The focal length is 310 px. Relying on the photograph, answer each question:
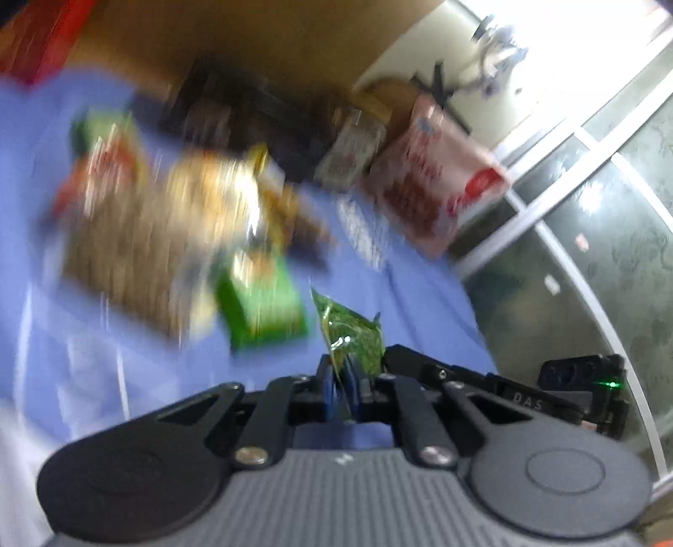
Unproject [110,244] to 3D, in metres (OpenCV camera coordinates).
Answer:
(-0.133, -0.025, 0.141)

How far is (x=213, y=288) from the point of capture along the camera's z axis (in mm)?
199

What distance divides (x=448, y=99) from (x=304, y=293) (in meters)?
0.499

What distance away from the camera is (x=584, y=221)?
1.707ft

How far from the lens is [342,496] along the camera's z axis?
0.161 feet

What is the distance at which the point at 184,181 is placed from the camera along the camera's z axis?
196 mm

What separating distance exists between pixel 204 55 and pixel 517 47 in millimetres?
522

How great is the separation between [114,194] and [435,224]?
19.87 inches

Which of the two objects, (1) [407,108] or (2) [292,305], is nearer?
(2) [292,305]

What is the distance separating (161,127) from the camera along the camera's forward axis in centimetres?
26.8

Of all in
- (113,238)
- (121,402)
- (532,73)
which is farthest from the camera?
(532,73)

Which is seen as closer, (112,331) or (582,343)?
(112,331)

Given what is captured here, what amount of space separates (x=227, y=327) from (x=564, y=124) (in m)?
0.852

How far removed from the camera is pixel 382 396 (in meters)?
0.100

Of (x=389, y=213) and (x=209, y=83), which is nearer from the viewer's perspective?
(x=209, y=83)

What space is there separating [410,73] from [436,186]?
0.693 feet

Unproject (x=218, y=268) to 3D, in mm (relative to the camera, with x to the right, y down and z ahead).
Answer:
(-83, -13, 196)

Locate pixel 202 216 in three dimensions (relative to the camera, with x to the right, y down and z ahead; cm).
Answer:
(-9.6, -4.9, 19.4)

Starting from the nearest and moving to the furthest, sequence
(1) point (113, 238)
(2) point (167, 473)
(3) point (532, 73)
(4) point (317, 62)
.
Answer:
(2) point (167, 473) < (1) point (113, 238) < (4) point (317, 62) < (3) point (532, 73)

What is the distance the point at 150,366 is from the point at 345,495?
0.448ft

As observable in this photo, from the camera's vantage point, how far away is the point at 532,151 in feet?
2.038

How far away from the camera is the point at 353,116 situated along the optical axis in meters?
0.390

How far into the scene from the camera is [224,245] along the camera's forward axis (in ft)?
0.662
